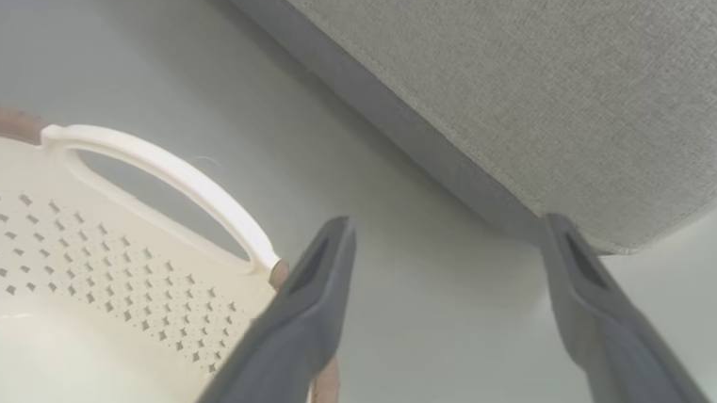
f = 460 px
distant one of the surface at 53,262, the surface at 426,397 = surface at 426,397
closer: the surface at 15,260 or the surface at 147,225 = surface at 147,225
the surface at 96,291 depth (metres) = 0.281
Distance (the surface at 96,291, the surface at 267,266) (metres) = 0.132
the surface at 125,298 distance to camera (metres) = 0.276
